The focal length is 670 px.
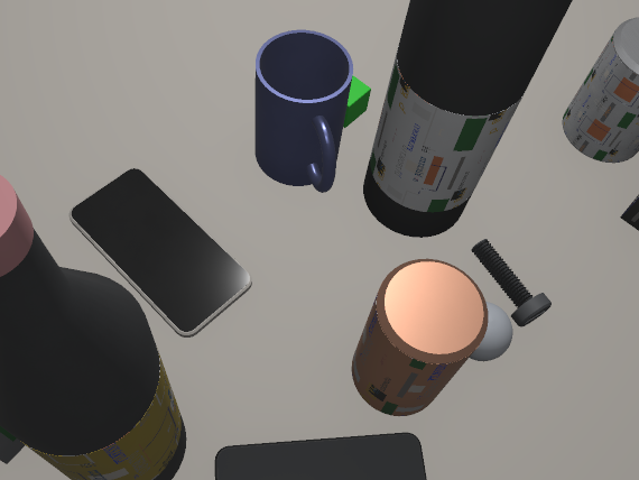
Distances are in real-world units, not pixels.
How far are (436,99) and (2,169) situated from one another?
36.2 cm

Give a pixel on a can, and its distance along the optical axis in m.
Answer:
(417,335), 0.378 m

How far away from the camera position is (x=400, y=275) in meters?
0.396

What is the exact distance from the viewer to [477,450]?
47.1 cm

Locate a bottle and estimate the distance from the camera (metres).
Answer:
(62, 352), 0.249 metres

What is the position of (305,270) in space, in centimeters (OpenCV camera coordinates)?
(-1.1, 2.4, 52.8)

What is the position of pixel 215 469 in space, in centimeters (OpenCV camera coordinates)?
(-6.8, 15.1, 44.3)

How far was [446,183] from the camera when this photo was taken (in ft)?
1.584

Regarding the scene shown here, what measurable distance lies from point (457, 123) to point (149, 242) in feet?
0.824

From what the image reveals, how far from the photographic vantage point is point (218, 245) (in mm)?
523

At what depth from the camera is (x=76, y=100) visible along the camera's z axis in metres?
0.591

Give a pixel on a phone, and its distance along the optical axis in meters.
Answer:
[161, 251], 0.516 meters

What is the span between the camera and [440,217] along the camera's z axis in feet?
1.726

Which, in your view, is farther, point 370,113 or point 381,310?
point 370,113

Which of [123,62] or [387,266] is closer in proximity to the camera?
[387,266]

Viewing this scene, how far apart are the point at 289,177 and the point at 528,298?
212 mm

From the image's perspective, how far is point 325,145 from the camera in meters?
0.481

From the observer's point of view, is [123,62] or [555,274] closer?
[555,274]

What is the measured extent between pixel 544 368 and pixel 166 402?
29.3 centimetres

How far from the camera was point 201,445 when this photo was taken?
45.7cm

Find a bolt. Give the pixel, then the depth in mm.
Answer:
[511, 285], 513 mm
